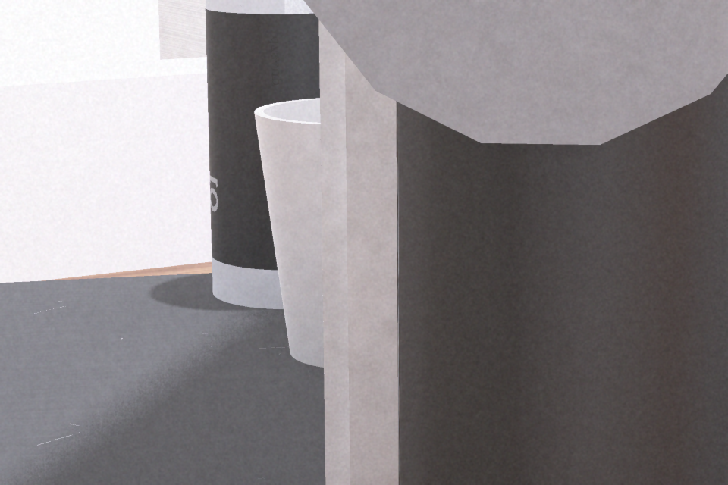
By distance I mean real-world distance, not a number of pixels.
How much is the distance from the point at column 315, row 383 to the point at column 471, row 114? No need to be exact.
14 inches.
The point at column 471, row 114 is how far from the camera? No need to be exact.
11 inches.
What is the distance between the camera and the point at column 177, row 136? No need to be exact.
109 inches.
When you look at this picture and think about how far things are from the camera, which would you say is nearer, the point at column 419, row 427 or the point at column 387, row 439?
The point at column 419, row 427.
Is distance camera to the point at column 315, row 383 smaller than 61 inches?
Yes.
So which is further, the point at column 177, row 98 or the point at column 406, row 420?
The point at column 177, row 98.
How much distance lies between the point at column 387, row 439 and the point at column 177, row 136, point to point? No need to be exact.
91 inches.
